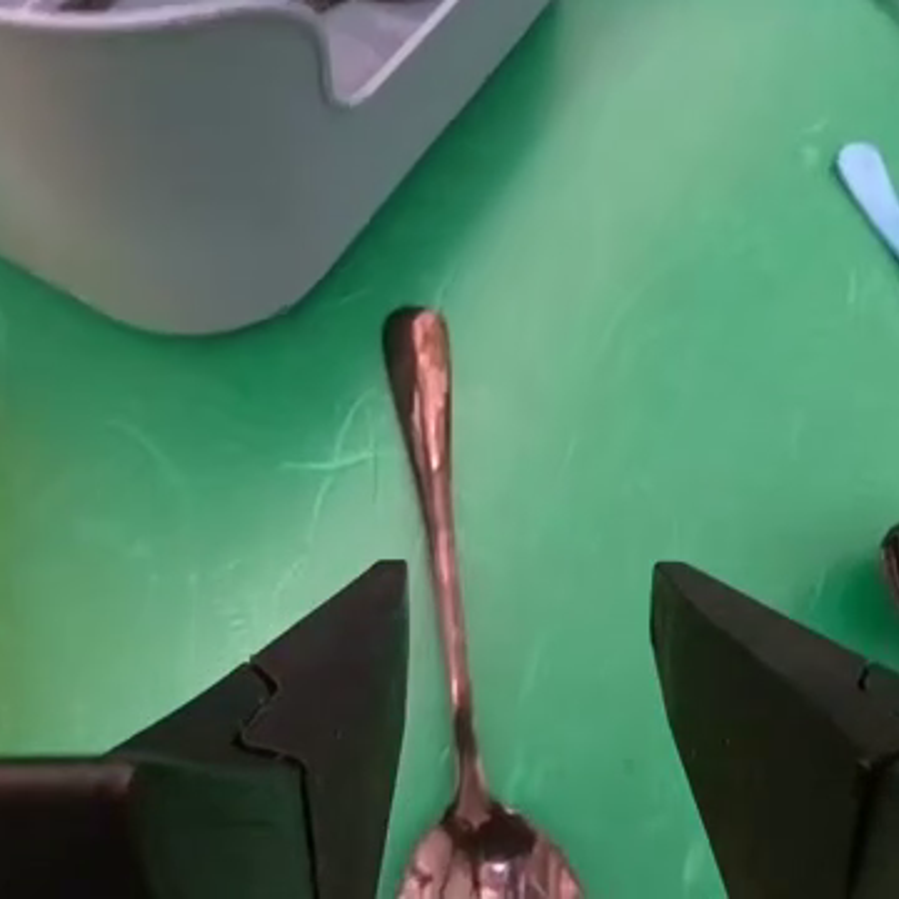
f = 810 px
If the gripper moved sideways into the handle seen at (862, 171), which side of the gripper, left or right, would trail behind the contact, as the camera sees it?
a. left b. right
a.
With two side-by-side cameras at this spot, which would have the smaller pixel offset between views: the metal spoon seen at (485, 857) or the handle seen at (862, 171)?
a. the handle b. the metal spoon
a.
In the camera image, with column numbers increasing rightward, does the handle seen at (862, 171) have a smaller or larger column number than the gripper?
a. larger b. smaller
a.
Which image half, right or left, should the arm drop a lid in so it is on the other side from the part of the grey-blue bin seen at (168, 146)?
a. right b. left
a.
Suppose we store range-from-camera for the metal spoon seen at (485, 857) and the handle seen at (862, 171). Which gets the minimum of the two ranges, the metal spoon seen at (485, 857) or the handle seen at (862, 171)?
a. the metal spoon b. the handle
a.
